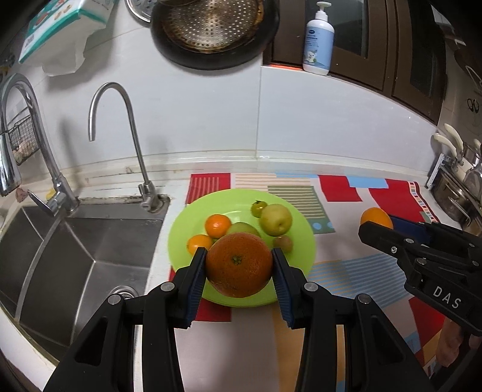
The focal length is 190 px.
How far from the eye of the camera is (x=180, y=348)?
154 mm

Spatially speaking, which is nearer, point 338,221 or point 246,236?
point 246,236

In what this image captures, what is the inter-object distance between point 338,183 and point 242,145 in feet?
0.806

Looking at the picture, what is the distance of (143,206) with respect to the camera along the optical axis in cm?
31.5

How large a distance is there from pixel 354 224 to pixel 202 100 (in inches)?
15.17

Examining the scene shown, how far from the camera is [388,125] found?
338 mm

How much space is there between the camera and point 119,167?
1.261 ft

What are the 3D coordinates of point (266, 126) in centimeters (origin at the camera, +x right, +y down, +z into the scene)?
(5.8, -16.3, 36.0)

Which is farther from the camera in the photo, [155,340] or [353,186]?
[353,186]

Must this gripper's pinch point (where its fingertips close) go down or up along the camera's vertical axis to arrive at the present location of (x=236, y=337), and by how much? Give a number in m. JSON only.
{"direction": "down", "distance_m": 0.118}

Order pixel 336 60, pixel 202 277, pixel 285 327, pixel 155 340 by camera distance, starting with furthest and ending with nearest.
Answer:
pixel 336 60 → pixel 285 327 → pixel 202 277 → pixel 155 340

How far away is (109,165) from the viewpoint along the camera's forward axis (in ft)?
1.262

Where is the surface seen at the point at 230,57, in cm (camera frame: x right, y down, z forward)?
(-1.4, -25.2, 24.3)

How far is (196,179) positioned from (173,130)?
0.388ft

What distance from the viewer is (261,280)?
0.097 m

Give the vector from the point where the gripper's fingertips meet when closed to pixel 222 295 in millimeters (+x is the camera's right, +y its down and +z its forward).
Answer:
(-19, 73, 70)

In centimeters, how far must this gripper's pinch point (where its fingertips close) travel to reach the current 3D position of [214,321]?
12.2

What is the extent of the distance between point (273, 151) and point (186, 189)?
21.0cm

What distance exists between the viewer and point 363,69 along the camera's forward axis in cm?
30.2

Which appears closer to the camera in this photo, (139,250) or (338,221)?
(139,250)

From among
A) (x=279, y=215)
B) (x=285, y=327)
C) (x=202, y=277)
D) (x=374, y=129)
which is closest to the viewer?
(x=202, y=277)

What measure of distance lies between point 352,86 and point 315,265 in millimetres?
376

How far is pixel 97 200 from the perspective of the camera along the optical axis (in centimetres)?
36.7

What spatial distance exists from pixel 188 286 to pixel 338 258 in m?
0.259

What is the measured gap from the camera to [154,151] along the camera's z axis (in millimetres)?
380

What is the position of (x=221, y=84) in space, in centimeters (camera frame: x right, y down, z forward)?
(-3.3, -22.7, 29.7)

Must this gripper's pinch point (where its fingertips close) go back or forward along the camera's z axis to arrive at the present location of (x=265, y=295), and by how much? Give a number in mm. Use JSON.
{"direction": "forward", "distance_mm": 73}
